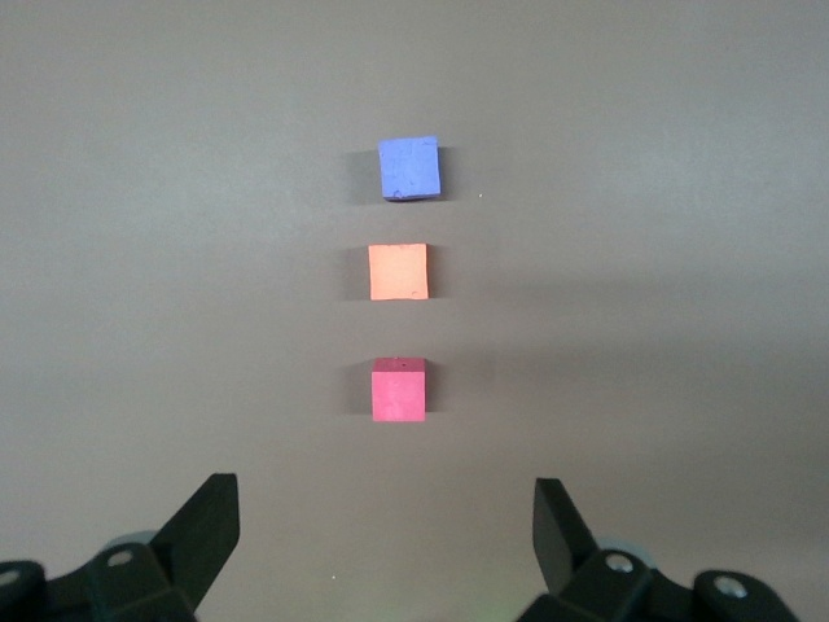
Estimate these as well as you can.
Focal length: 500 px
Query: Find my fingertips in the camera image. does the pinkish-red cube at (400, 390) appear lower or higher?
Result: higher
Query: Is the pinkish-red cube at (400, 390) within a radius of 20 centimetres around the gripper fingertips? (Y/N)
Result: N
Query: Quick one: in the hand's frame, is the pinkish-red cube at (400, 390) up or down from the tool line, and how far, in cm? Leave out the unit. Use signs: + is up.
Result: -5.7
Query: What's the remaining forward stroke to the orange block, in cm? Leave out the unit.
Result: 38.8
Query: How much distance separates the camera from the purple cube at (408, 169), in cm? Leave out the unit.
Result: 53.0
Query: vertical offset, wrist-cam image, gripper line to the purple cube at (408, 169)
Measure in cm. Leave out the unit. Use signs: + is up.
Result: 18.5
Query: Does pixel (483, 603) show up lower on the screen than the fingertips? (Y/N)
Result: Y
